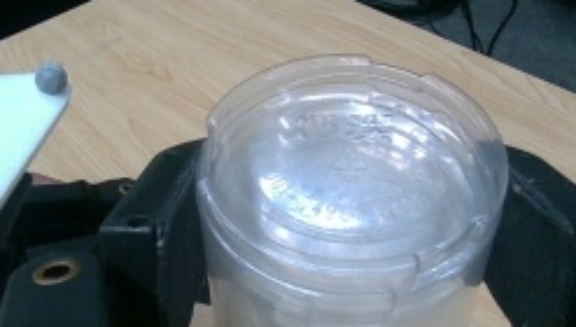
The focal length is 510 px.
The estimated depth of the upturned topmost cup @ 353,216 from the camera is 3.1 in.
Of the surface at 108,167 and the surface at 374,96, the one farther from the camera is the surface at 108,167.
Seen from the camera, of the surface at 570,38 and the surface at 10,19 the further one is the surface at 570,38.
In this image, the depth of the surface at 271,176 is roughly 3.4 in.
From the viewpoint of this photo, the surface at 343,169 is 3.4 in away.
